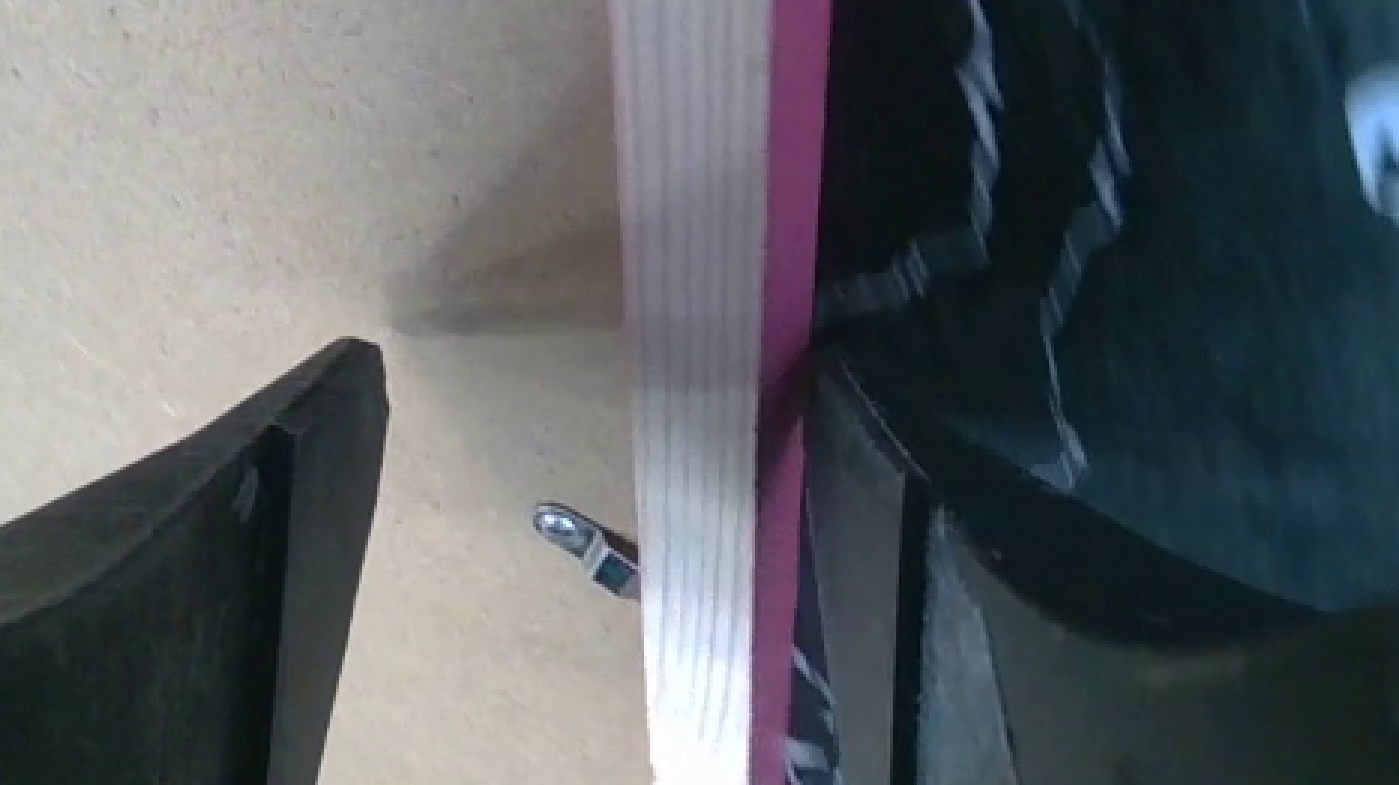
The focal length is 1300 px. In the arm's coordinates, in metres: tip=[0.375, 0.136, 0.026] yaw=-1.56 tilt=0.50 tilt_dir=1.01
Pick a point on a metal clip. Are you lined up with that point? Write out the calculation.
Metal clip: at (609, 558)
Where the gripper would land: (604, 339)
Gap right in the image ≈ 0.000 m
Gap up in the image ≈ -0.041 m
Image right, in the arm's axes = (cos(yaw), sin(yaw)) = (cos(-1.56), sin(-1.56)) = (0.011, -1.000)
Image up, in the arm's axes = (-sin(yaw), cos(yaw)) = (1.000, 0.011)
Move = gap right × image right + gap up × image up = 0.000 × (0.011, -1.000) + (-0.041) × (1.000, 0.011) = (-0.041, 0.000) m
Goal = tip + move = (0.375, 0.136) + (-0.041, 0.000) = (0.334, 0.136) m
Length of the move = √((-0.041)² + 0.000²) = 0.041 m
Lined up (within 0.02 m)? 0.041 ≥ 0.02, so no
